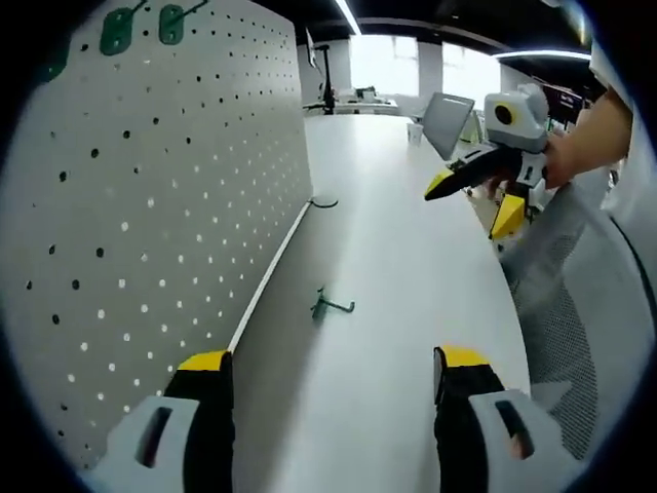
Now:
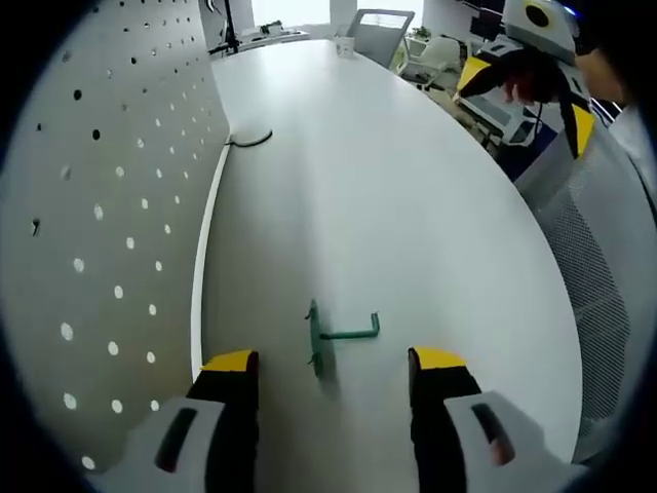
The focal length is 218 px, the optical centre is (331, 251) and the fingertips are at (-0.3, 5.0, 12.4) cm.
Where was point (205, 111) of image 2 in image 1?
[293, 161]
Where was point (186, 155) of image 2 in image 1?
[270, 192]
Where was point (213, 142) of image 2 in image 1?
[296, 192]
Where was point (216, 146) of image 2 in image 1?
[298, 198]
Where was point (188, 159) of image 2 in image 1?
[272, 197]
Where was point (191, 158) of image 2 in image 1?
[275, 198]
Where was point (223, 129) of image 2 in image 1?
[306, 186]
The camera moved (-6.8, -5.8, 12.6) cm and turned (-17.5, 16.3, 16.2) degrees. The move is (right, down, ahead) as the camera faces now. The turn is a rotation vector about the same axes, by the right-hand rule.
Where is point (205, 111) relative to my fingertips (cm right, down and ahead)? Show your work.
Match in image 1: (293, 161)
Lens distortion: too large to triangulate
Depth ≈ 15.7 cm
Right of the camera ≈ -12.5 cm
Down from the camera ≈ -13.9 cm
Offset = (right, down, depth) - fingertips = (-12.5, -13.9, 15.7) - (-0.3, 5.0, 12.4) = (-12.2, -18.9, 3.3) cm
Between the fingers? no
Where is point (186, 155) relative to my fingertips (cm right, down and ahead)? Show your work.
Match in image 1: (270, 192)
Lens distortion: too large to triangulate
Depth ≈ 13.1 cm
Right of the camera ≈ -11.4 cm
Down from the camera ≈ -7.5 cm
Offset = (right, down, depth) - fingertips = (-11.4, -7.5, 13.1) - (-0.3, 5.0, 12.4) = (-11.1, -12.5, 0.7) cm
Between the fingers? no
